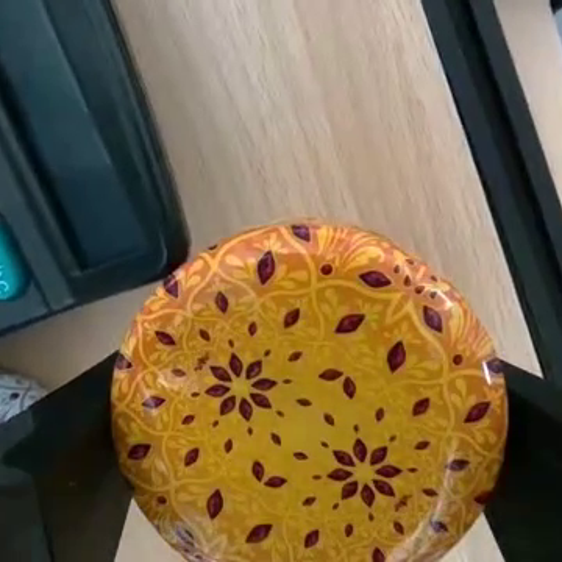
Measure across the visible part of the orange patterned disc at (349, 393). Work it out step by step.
True span ≈ 5.7 cm
Endpoints: (113, 393), (505, 393)
Apparent span = 505 − 113 = 392 px
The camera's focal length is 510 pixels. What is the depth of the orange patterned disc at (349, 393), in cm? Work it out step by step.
Depth = focal length × true span ÷ apparent span = 510 × 5.7 ÷ 392 = 7.4 cm
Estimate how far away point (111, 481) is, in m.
0.078
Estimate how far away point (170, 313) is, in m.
0.075
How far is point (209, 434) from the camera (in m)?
0.074
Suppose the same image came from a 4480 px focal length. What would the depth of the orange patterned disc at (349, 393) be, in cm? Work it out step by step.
Depth = focal length × true span ÷ apparent span = 4480 × 5.7 ÷ 392 = 65.1 cm
